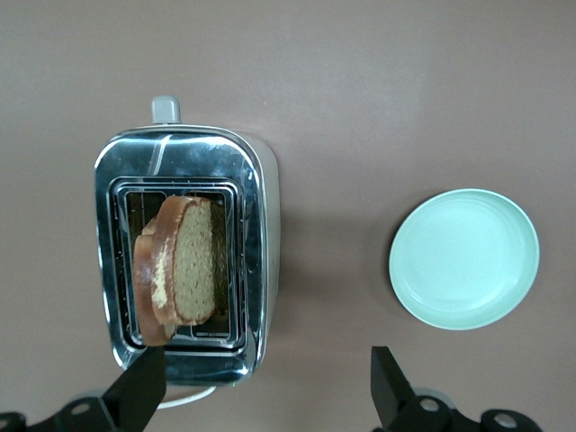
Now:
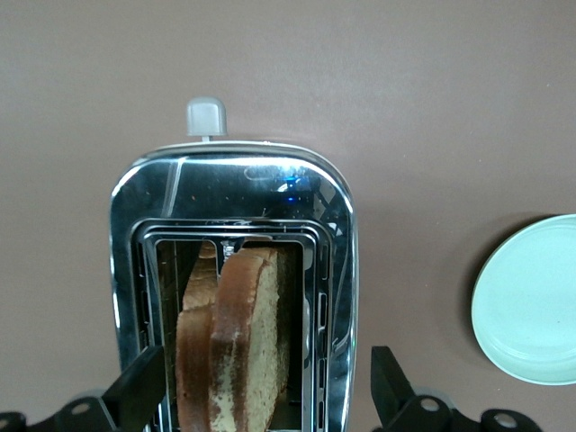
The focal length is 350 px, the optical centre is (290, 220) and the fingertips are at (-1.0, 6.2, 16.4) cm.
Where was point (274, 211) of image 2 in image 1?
[203, 171]
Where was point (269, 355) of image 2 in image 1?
[202, 272]
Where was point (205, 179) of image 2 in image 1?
[158, 149]
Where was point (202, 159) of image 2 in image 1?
[156, 136]
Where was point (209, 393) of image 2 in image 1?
[151, 277]
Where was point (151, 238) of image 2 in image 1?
[123, 190]
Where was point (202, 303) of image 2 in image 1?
[155, 232]
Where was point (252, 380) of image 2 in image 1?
[180, 273]
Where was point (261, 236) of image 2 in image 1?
[197, 189]
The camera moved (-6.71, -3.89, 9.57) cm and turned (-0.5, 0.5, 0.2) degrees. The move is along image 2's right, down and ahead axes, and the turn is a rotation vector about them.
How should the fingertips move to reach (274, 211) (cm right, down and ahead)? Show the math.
Match in image 1: (203, 171)
Lens distortion: small
With the camera's turn undone = (203, 171) rotated by (0.5, -0.5, -0.2) degrees = (199, 168)
Disparity in x = 199 - 274 = -75 px
Pixels from centre = 199 - 290 = -91 px
Depth = (focal length * move right - pixels from centre * move ahead) / disparity = (350 * (-6.71) - (-91) * 9.57) / (-75) = (-2348.5 - (-870.87)) / (-75) = -1477.63 / (-75) = 19.7 cm
Right of the camera = (x - centre x) * depth / focal length = (274 - 290) * 19.7 / 350 = -0.9 cm
Down from the camera = (y - centre y) * depth / focal length = (211 - 220) * 19.7 / 350 = -0.5 cm
Offset = (right, down, depth) - fingertips = (-0.9, -0.5, 19.7) - (-1.0, 6.2, 16.4) = (0.1, -6.7, 3.3) cm
Is that point where the fingertips would close? no
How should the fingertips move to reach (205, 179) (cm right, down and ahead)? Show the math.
Match in image 1: (158, 149)
Lens distortion: small
With the camera's turn undone = (158, 149) rotated by (0.5, -0.5, -0.2) degrees = (154, 146)
Disparity in x = 154 - 205 = -51 px
Pixels from centre = 154 - 290 = -136 px
Depth = (focal length * move right - pixels from centre * move ahead) / disparity = (350 * (-6.71) - (-136) * 9.57) / (-51) = (-2348.5 - (-1301.52)) / (-51) = -1046.98 / (-51) = 20.5 cm
Right of the camera = (x - centre x) * depth / focal length = (205 - 290) * 20.5 / 350 = -5.0 cm
Down from the camera = (y - centre y) * depth / focal length = (179 - 220) * 20.5 / 350 = -2.4 cm
Offset = (right, down, depth) - fingertips = (-5.0, -2.4, 20.5) - (-1.0, 6.2, 16.4) = (-4.0, -8.6, 4.1) cm
Is that point where the fingertips would close? no
